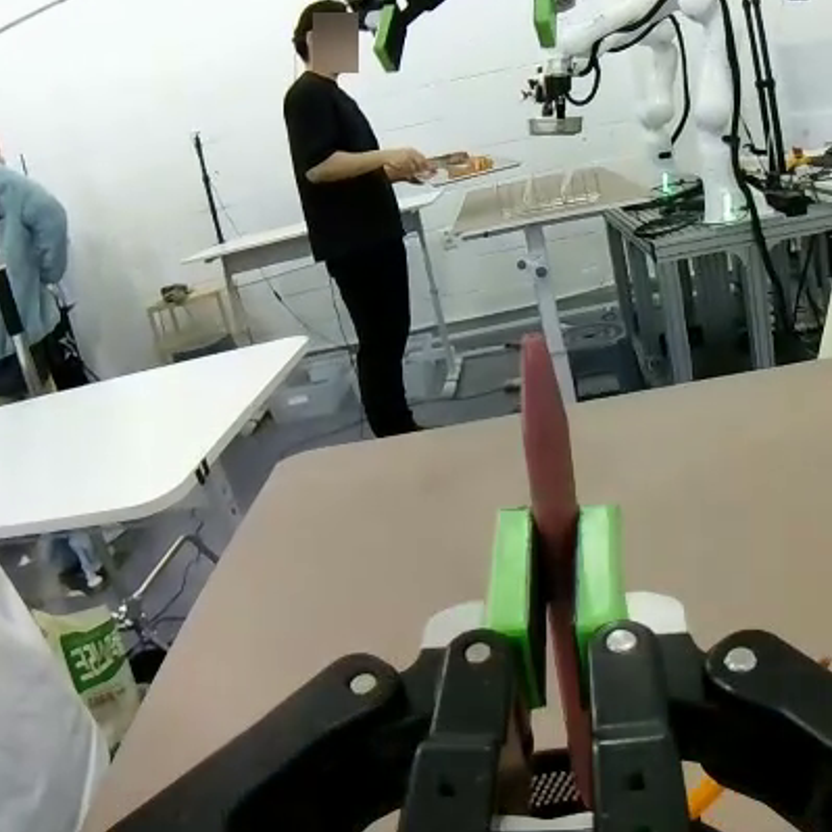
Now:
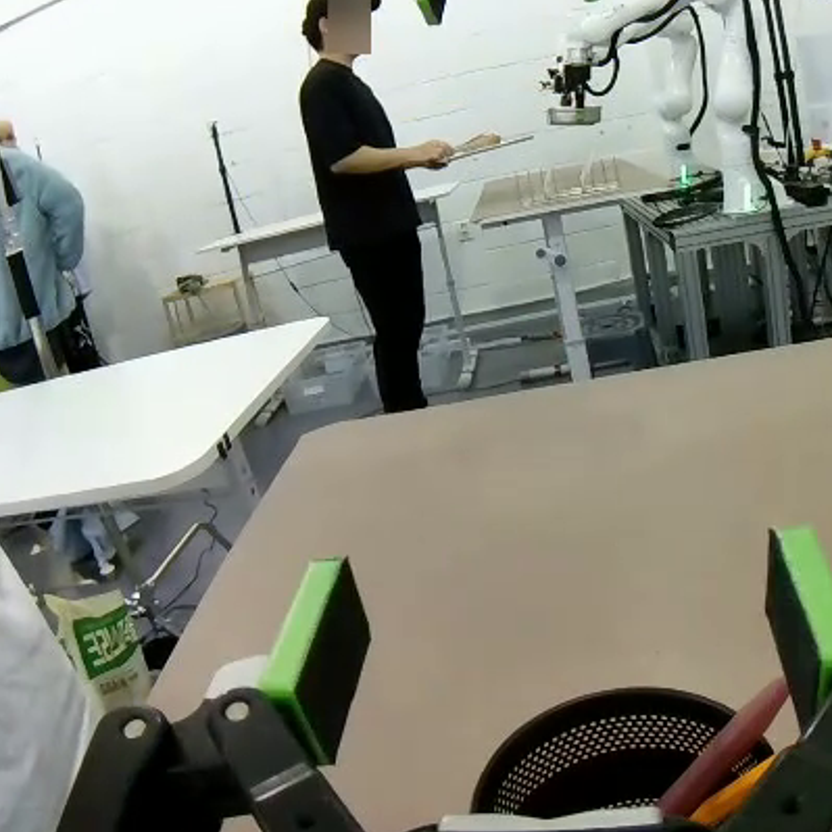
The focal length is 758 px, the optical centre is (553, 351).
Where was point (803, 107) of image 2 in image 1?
[784, 115]
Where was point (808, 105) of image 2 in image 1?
[789, 113]
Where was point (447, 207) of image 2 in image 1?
[430, 216]
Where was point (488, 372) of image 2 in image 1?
[473, 380]
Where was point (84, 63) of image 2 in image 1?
[68, 73]
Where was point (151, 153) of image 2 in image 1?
[135, 162]
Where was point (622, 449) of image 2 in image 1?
[592, 480]
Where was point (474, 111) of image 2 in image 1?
[458, 119]
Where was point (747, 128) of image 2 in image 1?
[727, 138]
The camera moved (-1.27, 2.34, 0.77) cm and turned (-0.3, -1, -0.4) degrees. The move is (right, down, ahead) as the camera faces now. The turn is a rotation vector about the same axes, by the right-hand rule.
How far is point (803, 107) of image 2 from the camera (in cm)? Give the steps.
In image 1: (784, 115)
Lens distortion: too large to triangulate
Depth ≈ 255.4 cm
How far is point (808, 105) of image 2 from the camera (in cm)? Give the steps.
In image 1: (789, 113)
Lens distortion: too large to triangulate
Depth ≈ 252.7 cm
